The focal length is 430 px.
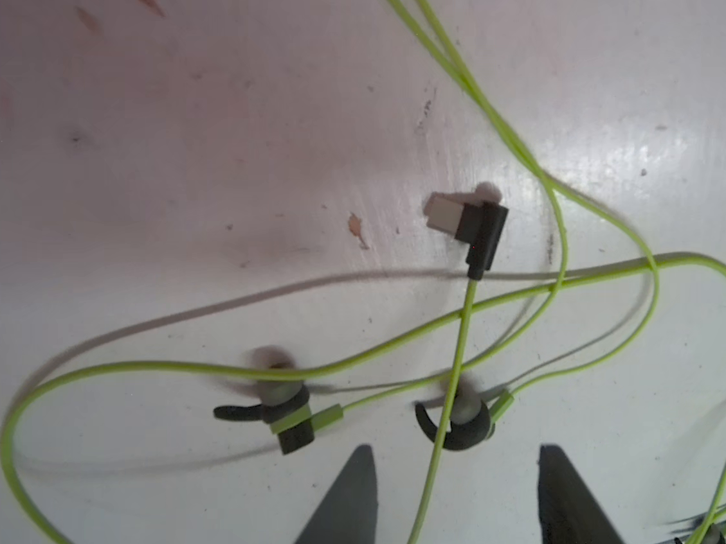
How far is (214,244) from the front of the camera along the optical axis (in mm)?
122

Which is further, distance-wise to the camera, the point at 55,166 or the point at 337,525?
the point at 55,166

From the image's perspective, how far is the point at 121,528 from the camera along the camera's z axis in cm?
19.5

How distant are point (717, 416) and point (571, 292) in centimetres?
10.7

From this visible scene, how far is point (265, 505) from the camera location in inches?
7.45

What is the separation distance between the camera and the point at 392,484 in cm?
18.4

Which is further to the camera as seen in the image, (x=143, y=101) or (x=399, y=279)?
(x=399, y=279)

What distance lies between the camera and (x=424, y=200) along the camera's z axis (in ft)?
0.37

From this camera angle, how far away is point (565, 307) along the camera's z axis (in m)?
0.13

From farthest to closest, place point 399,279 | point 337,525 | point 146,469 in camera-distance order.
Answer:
point 146,469, point 399,279, point 337,525

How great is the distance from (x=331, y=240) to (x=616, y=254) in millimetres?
85

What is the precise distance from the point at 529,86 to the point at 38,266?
0.13 meters

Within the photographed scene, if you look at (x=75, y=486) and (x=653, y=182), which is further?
(x=75, y=486)

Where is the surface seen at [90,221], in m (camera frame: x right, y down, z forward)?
(-0.063, -0.012, 0.119)

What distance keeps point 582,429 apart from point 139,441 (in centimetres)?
16.0

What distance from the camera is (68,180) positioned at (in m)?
0.11

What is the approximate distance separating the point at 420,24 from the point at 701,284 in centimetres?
11.9

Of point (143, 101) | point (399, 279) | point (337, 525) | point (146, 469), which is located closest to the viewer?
point (337, 525)

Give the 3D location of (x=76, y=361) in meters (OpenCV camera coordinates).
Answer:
(-0.078, 0.023, 0.145)

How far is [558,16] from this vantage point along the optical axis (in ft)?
0.28

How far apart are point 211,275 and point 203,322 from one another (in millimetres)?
16

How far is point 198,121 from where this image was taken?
0.10 meters

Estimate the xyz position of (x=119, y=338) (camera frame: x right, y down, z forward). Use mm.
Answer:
(-65, 16, 140)
